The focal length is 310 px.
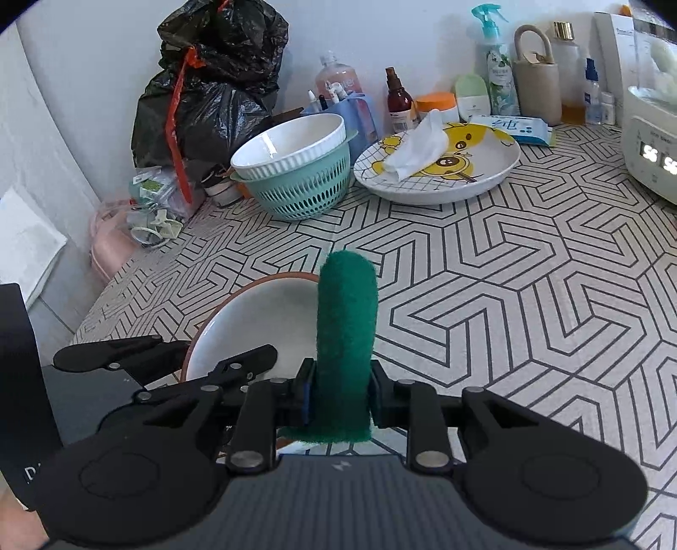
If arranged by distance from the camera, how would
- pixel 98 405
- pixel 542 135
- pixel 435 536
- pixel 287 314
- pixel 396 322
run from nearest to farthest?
pixel 435 536 → pixel 98 405 → pixel 287 314 → pixel 396 322 → pixel 542 135

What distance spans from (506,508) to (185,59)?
0.604 m

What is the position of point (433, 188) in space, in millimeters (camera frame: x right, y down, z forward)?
(104, -116, 327)

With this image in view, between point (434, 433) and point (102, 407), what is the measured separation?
150 mm

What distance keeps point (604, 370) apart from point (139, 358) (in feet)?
0.974

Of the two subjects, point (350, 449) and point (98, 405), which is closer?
point (98, 405)

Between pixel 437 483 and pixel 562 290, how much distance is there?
0.214 metres

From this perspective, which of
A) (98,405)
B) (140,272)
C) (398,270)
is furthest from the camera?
(140,272)

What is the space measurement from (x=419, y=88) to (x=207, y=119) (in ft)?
1.171

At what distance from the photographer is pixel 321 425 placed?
0.107m

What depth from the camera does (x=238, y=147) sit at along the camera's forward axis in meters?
0.436

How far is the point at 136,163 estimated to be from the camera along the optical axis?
501 mm

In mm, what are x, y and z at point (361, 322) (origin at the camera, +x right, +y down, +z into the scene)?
(8, 11, 113)

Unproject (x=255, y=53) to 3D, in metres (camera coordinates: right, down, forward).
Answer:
(-0.139, -0.397, 0.398)

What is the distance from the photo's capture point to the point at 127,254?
1.904 feet

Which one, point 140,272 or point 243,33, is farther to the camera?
point 140,272

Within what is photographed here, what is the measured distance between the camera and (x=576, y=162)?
0.295 meters

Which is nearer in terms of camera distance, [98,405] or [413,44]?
[98,405]

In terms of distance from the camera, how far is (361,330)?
113mm

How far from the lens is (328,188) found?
1.113ft

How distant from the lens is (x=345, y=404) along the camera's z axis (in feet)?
0.351

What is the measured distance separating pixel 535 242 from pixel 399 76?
0.392 meters

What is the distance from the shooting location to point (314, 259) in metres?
0.324
